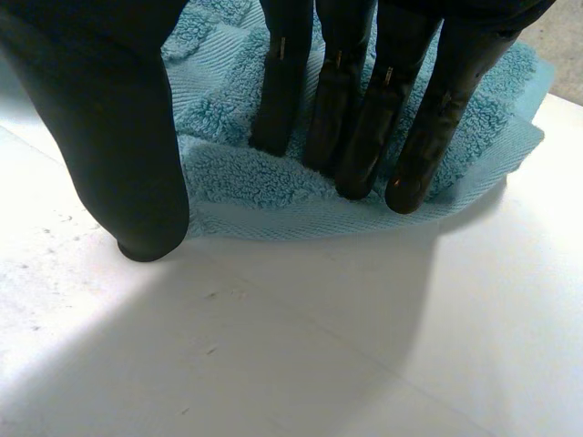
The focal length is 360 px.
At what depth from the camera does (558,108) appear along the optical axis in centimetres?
43.2

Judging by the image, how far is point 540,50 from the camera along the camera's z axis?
18.48 inches

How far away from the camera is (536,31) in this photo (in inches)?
18.20

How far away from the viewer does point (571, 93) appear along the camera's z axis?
0.476m

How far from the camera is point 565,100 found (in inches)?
18.47
